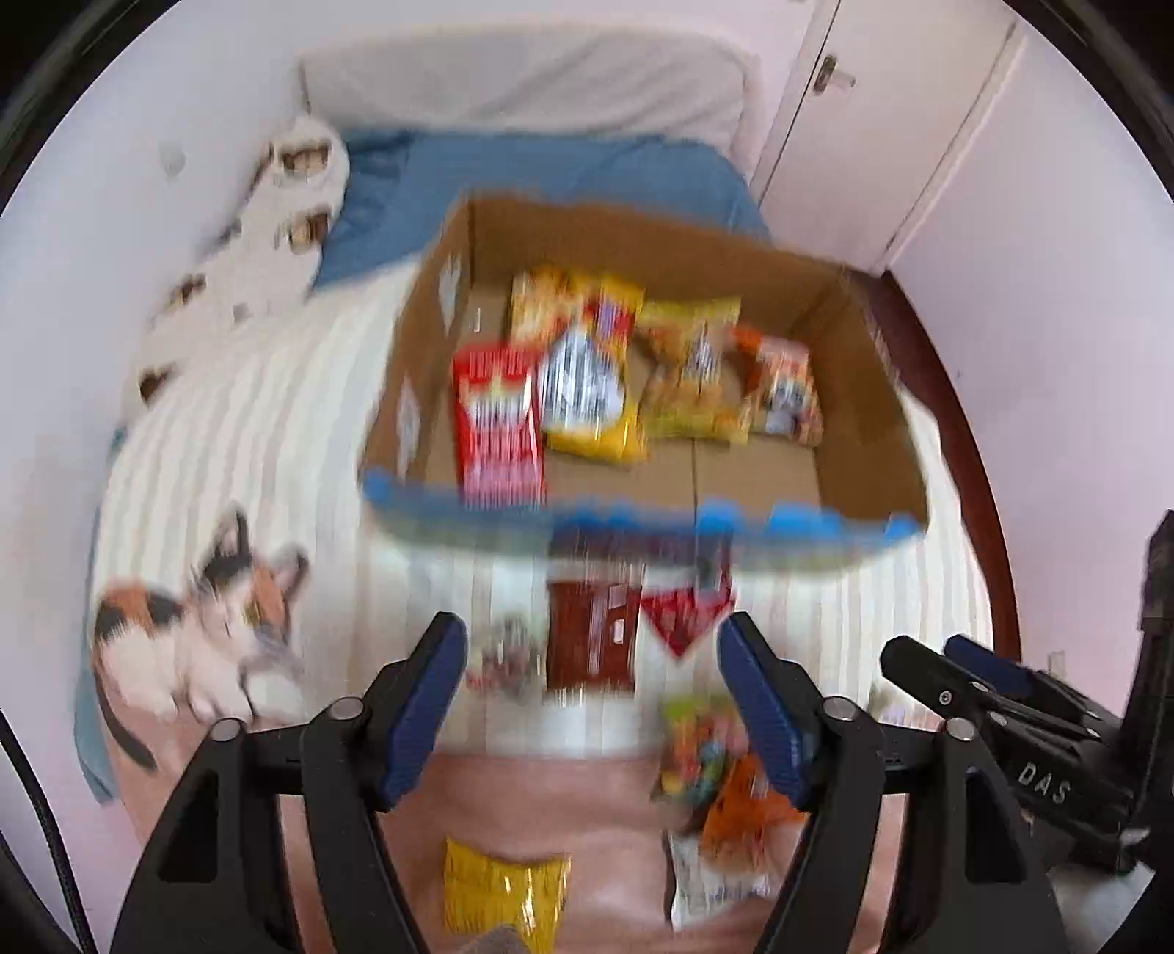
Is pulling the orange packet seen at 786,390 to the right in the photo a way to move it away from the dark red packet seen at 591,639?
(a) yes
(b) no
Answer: (a)
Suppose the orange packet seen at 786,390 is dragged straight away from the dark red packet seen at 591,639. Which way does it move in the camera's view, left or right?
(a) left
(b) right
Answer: (b)
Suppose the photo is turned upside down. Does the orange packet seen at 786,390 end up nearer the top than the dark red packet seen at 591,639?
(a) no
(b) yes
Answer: (a)
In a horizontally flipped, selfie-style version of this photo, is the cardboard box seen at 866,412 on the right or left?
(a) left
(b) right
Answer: (a)
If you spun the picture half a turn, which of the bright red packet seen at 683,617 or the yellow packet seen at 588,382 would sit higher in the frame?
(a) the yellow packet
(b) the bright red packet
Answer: (b)
